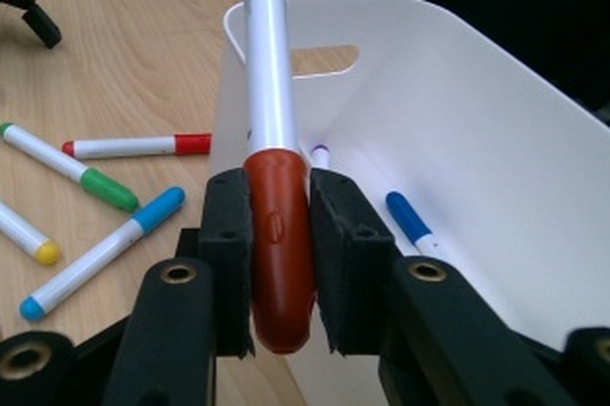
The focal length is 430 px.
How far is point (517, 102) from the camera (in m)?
0.270
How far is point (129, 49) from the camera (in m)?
0.458
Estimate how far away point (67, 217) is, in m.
0.306
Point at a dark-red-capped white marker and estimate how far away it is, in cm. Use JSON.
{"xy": [271, 123], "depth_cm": 12.4}
